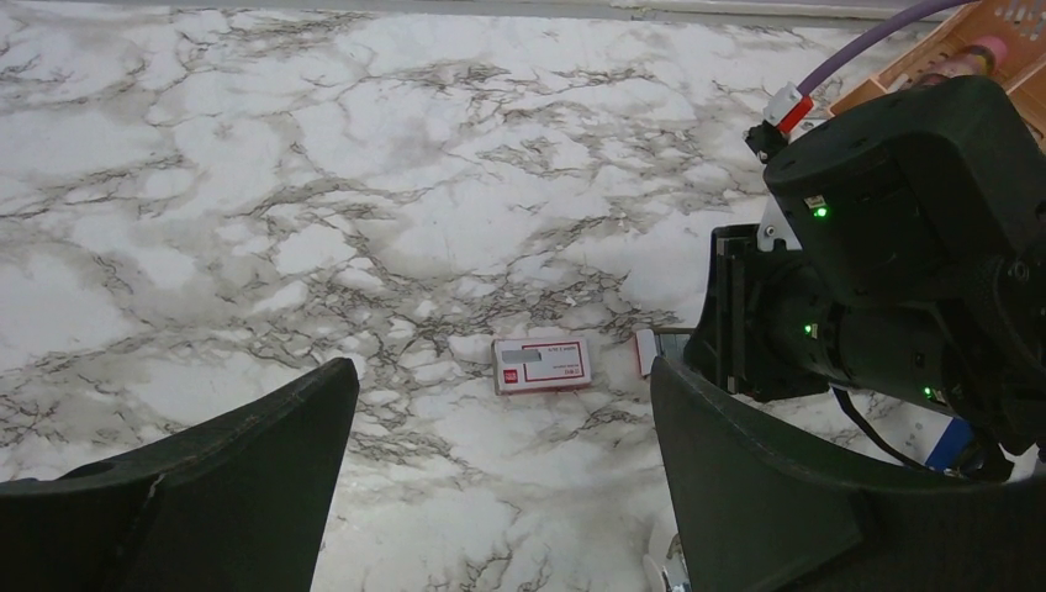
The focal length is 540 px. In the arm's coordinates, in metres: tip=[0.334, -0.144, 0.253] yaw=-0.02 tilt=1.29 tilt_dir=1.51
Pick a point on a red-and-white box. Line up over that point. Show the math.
Red-and-white box: pixel (543, 363)
Going straight down, the gripper lands at: (463, 469)
Gap right in the image ≈ 0.052 m
Gap up in the image ≈ 0.071 m
Image right, in the arm's axes = (cos(yaw), sin(yaw)) = (cos(-0.02), sin(-0.02)) = (1.000, -0.020)
Image up, in the arm's axes = (-sin(yaw), cos(yaw)) = (0.020, 1.000)
Move = gap right × image right + gap up × image up = 0.052 × (1.000, -0.020) + 0.071 × (0.020, 1.000) = (0.053, 0.070) m
Goal = tip + move = (0.334, -0.144) + (0.053, 0.070) = (0.387, -0.074) m
Length of the move = √(0.053² + 0.070²) = 0.088 m
Lined up before the move (within 0.02 m)? 0.088 ≥ 0.02, so no
